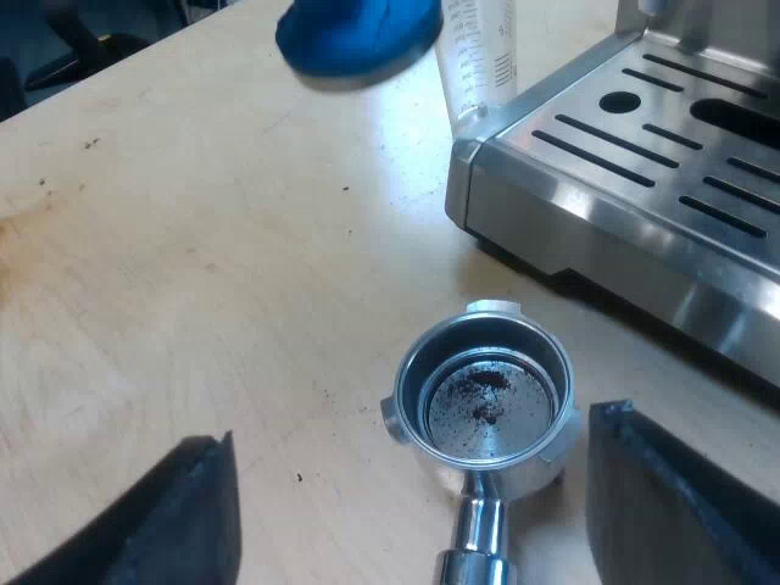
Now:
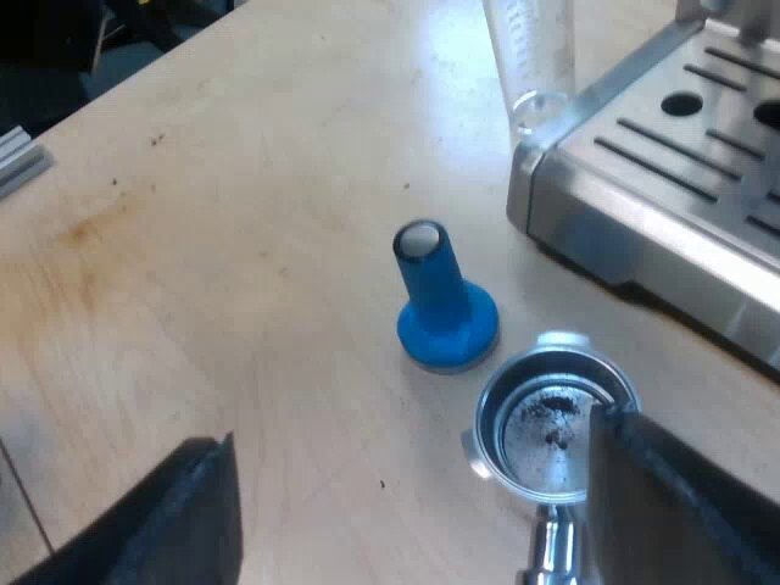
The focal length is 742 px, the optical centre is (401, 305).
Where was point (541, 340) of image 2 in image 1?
[472, 307]
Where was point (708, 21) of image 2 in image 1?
[647, 31]
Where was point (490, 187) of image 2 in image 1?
[431, 191]
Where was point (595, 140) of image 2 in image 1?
[533, 134]
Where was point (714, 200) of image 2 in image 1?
[651, 186]
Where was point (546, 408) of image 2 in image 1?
[475, 384]
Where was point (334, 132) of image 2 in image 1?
[275, 139]
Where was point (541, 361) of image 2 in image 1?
[472, 332]
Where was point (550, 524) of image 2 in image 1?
[475, 502]
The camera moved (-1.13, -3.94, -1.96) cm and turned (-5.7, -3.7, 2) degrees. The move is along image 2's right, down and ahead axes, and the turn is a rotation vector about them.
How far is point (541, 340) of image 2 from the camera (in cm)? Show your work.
Same point in image 1: (472, 307)
Lens distortion: small
Without the rotation = (472, 307) rotated by (5.7, 3.7, -2) degrees = (520, 229)
Shift in y = 229 - 340 = -111 px
Pixels from centre = 229 - 305 = -76 px
Depth = (focal length * move down - pixels from centre * move ahead) / shift = (742 * (-3.94) - (-76) * (-1.96)) / (-111) = (-2923.48 - 148.96) / (-111) = -3072.44 / (-111) = 27.7 cm
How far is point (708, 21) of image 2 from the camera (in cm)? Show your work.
Same point in image 1: (647, 31)
Lens distortion: small
Without the rotation = (647, 31) rotated by (5.7, 3.7, -2) degrees = (702, -74)
Shift in y = -74 - 21 = -95 px
Pixels from centre = -74 - 305 = -379 px
Depth = (focal length * move down - pixels from centre * move ahead) / shift = (742 * (-3.94) - (-379) * (-1.96)) / (-95) = (-2923.48 - 742.84) / (-95) = -3666.32 / (-95) = 38.6 cm
